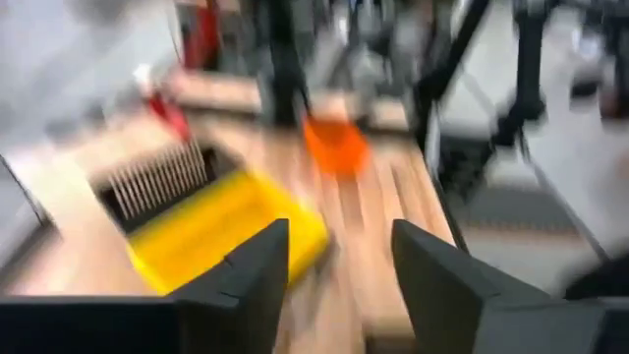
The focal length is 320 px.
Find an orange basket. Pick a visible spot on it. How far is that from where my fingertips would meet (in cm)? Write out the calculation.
Where the fingertips would meet: at (346, 235), depth ≈ 11.0 cm
Orange basket: at (335, 141), depth ≈ 78.1 cm
Forward = object depth - fingertip depth = 78.1 - 11.0 = 67.1 cm
Right of the fingertips ≈ 3.6 cm
Down from the fingertips ≈ -11.3 cm
Straight-line distance = √(forward² + right² + down²) = √(67.1² + 3.6² + (-11.3)²) = 68.1 cm
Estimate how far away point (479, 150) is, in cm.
87.3
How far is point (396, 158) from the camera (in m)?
0.81
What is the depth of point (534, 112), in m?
0.77
